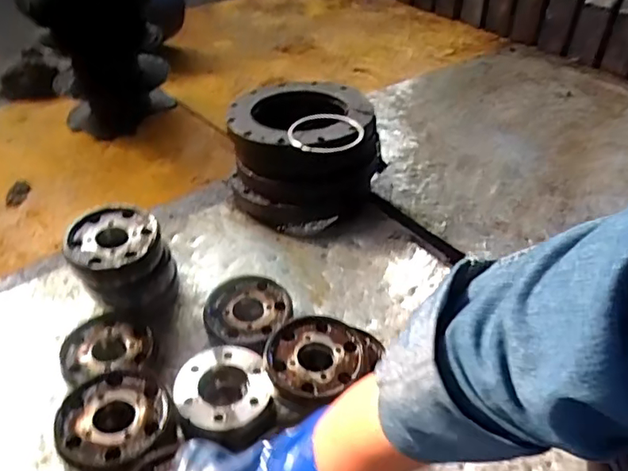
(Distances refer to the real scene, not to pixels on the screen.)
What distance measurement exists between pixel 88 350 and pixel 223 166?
442 mm

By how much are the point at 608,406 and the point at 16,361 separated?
2.419ft

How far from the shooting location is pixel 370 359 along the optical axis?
2.277ft

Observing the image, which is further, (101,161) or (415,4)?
(415,4)

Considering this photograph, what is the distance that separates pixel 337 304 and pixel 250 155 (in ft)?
0.865

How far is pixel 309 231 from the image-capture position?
88.9 cm

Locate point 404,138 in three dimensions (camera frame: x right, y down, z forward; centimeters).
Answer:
(16.5, -17.6, 100.1)

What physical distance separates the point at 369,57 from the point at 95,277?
0.787 m

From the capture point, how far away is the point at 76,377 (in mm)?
665

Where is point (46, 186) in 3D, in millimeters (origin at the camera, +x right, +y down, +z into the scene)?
(-511, -93, 1053)

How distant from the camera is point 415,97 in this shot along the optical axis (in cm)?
107.1

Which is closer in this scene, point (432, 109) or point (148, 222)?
point (148, 222)

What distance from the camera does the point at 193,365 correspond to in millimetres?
685

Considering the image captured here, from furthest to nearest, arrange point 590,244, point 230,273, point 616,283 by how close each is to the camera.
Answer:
point 230,273 > point 590,244 > point 616,283

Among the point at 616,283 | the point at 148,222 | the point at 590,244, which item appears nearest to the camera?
the point at 616,283

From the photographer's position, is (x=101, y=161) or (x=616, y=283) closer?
(x=616, y=283)

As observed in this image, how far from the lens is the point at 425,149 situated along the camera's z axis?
0.993 meters

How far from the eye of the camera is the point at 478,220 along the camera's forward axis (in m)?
0.899

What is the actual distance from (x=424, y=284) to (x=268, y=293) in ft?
0.741

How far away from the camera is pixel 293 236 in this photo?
0.883 m

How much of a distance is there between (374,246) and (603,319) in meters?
0.636

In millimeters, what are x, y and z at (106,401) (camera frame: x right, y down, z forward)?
(-226, 181, 600)

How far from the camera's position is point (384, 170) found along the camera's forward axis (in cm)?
95.7
